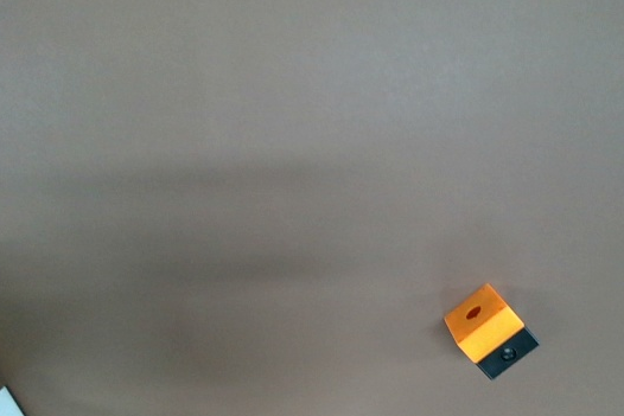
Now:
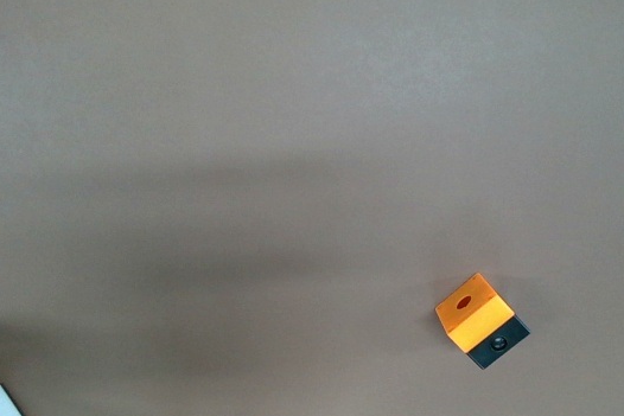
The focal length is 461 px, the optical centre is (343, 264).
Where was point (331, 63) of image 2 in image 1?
[348, 72]
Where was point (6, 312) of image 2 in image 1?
[13, 312]
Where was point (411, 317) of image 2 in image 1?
[419, 326]
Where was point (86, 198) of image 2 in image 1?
[98, 200]
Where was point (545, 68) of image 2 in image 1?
[559, 82]
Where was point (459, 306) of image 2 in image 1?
[469, 316]
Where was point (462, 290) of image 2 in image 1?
[471, 301]
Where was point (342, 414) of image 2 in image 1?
out of view
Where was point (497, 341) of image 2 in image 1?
[506, 352]
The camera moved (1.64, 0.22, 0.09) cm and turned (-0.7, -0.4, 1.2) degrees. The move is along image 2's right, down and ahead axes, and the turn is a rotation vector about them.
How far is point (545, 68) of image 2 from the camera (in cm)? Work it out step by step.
Same point in image 1: (559, 82)
Lens distortion: small
With the camera's turn undone = (559, 82) rotated by (0.7, 0.4, -1.2) degrees = (560, 70)
Disparity in x = 560 - 545 = 15 px
Pixels from centre = 560 - 343 = 217 px
Depth = (focal length × move right - pixels from centre × move ahead) / disparity = (461 × 1.64 - 217 × 0.09) / 15 = (756.04 - 19.53) / 15 = 736.51 / 15 = 49.1 cm
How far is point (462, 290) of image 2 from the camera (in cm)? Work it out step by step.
Same point in image 1: (471, 301)
Lens distortion: small
With the camera's turn undone = (471, 301) rotated by (0.7, 0.4, -1.2) degrees = (475, 293)
Disparity in x = 475 - 462 = 13 px
Pixels from centre = 475 - 343 = 132 px
Depth = (focal length × move right - pixels from centre × move ahead) / disparity = (461 × 1.64 - 132 × 0.09) / 13 = (756.04 - 11.88) / 13 = 744.16 / 13 = 57.2 cm
